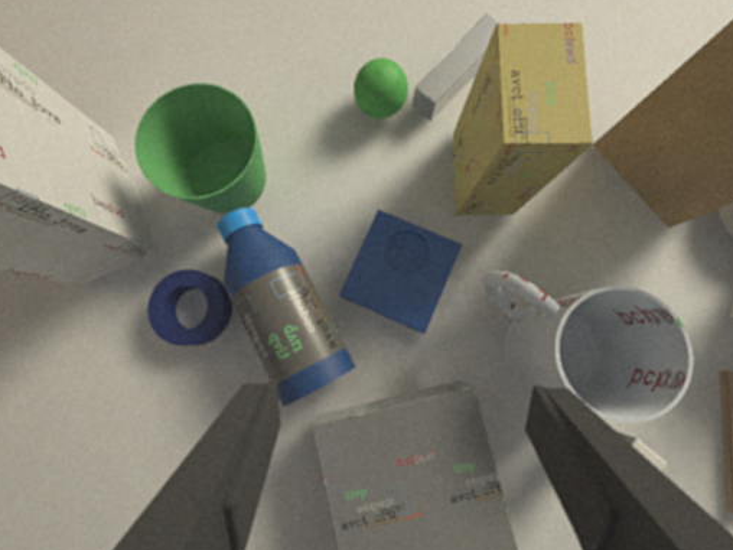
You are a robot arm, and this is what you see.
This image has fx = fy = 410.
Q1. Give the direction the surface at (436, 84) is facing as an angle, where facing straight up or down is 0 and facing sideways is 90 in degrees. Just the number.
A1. 0

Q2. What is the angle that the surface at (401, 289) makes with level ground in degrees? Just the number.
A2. 0

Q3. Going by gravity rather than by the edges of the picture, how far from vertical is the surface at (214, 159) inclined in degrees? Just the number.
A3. 90

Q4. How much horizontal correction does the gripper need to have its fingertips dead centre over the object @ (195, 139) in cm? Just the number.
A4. 19.3

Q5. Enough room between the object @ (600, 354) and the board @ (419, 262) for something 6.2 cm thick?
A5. no

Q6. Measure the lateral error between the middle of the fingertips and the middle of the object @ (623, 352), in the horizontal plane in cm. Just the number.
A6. 12.7

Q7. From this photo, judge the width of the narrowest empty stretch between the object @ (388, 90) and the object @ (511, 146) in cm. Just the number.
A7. 4.3

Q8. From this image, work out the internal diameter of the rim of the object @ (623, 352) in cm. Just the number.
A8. 6.8

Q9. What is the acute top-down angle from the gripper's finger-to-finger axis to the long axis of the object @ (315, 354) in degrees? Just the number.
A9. 61

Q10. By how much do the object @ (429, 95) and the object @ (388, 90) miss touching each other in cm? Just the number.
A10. 0.5

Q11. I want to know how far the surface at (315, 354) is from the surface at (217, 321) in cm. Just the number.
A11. 8.7

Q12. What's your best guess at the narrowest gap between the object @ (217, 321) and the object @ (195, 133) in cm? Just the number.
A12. 4.6

